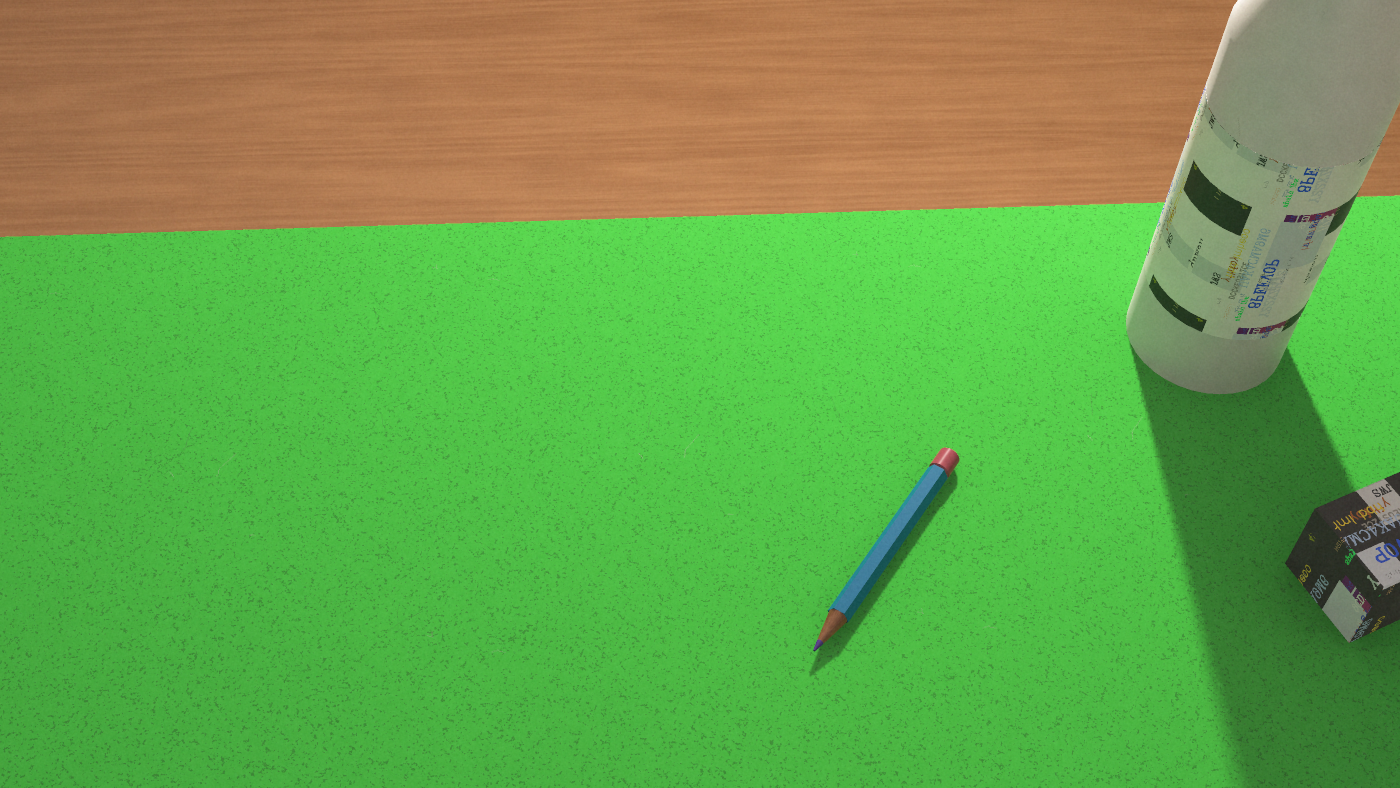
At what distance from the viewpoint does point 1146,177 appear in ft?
6.046

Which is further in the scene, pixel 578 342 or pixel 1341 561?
pixel 578 342

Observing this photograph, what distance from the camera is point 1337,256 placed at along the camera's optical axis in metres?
0.917

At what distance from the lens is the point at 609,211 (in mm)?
1781

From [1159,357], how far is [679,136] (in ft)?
3.456

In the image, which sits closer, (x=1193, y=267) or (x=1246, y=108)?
(x=1246, y=108)

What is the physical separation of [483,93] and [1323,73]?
127.7cm

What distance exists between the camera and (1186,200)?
0.793 metres

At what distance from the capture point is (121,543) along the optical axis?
2.558 feet

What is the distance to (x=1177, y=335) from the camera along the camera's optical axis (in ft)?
2.751

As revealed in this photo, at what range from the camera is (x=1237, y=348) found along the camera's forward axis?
831mm

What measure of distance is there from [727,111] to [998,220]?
98.5cm

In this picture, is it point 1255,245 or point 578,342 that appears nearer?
point 1255,245

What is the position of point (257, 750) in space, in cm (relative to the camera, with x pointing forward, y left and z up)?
(72.2, 17.7, -14.3)

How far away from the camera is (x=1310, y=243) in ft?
2.555

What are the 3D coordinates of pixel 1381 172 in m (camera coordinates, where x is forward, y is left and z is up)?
(1.862, -0.703, 0.229)

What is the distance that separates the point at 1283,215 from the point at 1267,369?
0.114m
